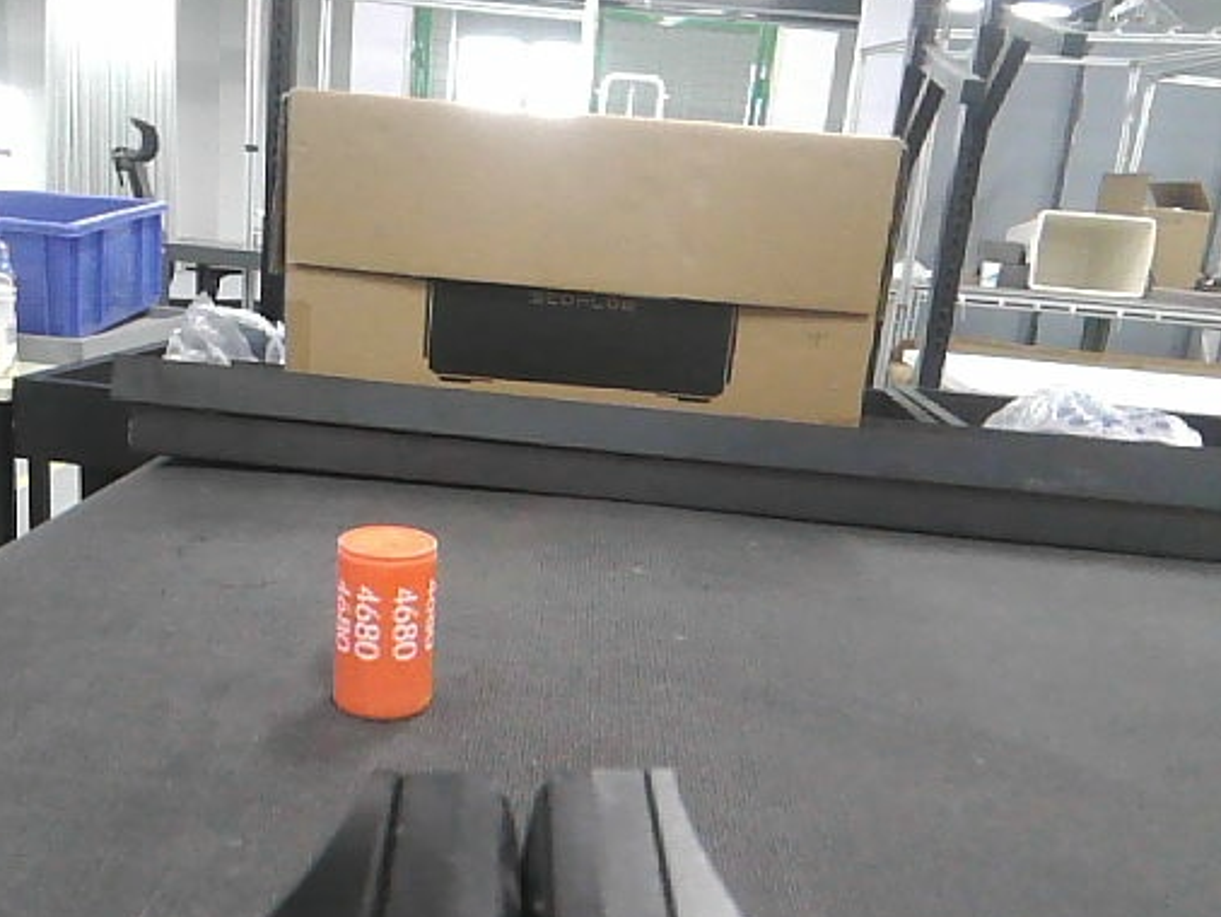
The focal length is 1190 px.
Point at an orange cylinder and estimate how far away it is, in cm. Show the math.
Location: (387, 618)
Edges: (383, 720), (388, 525)
Size in the image = √((388 − 383)² + (720 − 525)²) = 195 px
Actual size ≈ 8.8 cm
Distance = focal length × actual size / size in the image = 1190 × 8.8 / 195 = 53.7 cm
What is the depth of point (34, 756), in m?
0.473
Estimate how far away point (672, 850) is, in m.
0.096
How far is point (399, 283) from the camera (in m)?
0.900
